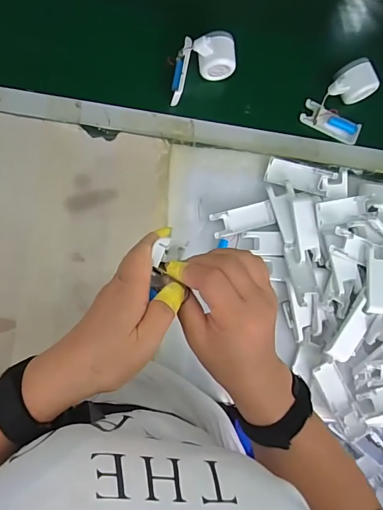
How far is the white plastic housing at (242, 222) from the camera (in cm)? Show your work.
Edges: (214, 234), (274, 218)
True size ~ 10.1 cm
Size in pixels = sqrt((274 - 214)**2 + (234 - 218)**2) = 62 px
Focal length ~ 400 px
Distance from the camera = focal length * true size / size in pixels = 400 * 10.1 / 62 = 65.2 cm
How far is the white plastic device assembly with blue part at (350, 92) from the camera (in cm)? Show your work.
Edges: (364, 57), (331, 137)
True size ~ 14.6 cm
Size in pixels = sqrt((364 - 331)**2 + (137 - 57)**2) = 87 px
Distance from the camera = focal length * true size / size in pixels = 400 * 14.6 / 87 = 67.1 cm
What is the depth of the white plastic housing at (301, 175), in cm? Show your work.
Edges: (265, 172), (348, 185)
True size ~ 13.5 cm
Size in pixels = sqrt((348 - 265)**2 + (185 - 172)**2) = 84 px
Distance from the camera = focal length * true size / size in pixels = 400 * 13.5 / 84 = 64.3 cm
